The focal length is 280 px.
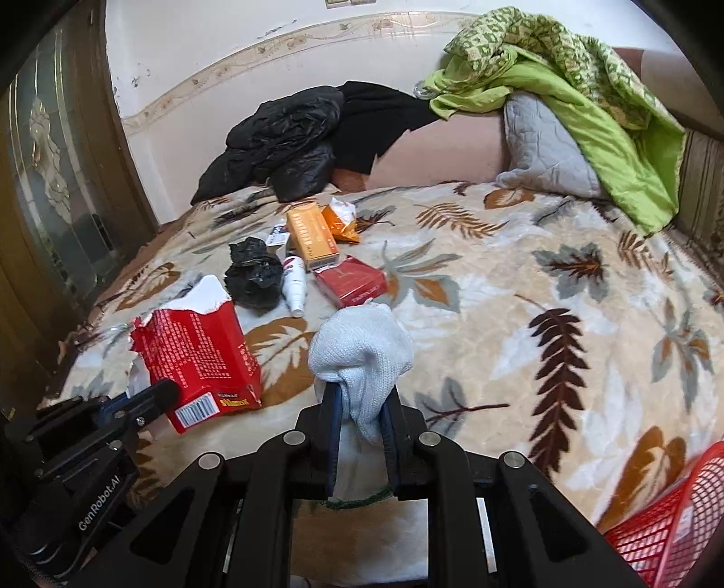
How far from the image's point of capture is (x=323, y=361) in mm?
108

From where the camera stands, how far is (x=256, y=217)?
0.57m

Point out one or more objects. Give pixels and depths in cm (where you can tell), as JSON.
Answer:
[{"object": "small white bottle", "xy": [295, 285], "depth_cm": 31.2}, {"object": "flat red pack", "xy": [350, 283], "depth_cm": 29.7}, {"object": "orange box", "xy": [312, 238], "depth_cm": 36.5}, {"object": "crumpled black bag", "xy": [253, 276], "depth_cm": 26.4}, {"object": "grey pillow", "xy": [543, 145], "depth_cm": 42.9}, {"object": "red mesh basket", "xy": [669, 520]}]

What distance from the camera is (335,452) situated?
0.268ft

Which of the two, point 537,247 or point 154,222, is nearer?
point 537,247

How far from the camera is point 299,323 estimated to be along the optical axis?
290 millimetres

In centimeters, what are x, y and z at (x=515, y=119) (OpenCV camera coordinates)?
(39.2, -47.8, 48.0)

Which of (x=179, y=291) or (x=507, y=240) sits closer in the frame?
(x=507, y=240)

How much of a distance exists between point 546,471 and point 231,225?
2.187ft

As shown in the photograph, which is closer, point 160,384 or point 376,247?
point 160,384

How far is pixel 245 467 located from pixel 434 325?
21.4cm

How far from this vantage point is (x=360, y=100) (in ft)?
2.08

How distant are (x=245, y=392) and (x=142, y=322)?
3.15 inches

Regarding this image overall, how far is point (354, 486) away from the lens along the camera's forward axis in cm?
11.2

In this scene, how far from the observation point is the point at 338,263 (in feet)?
1.22

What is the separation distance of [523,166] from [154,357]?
0.70 m

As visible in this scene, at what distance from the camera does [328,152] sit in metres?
0.61

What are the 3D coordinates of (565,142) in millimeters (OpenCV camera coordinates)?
(479, -390, 410)
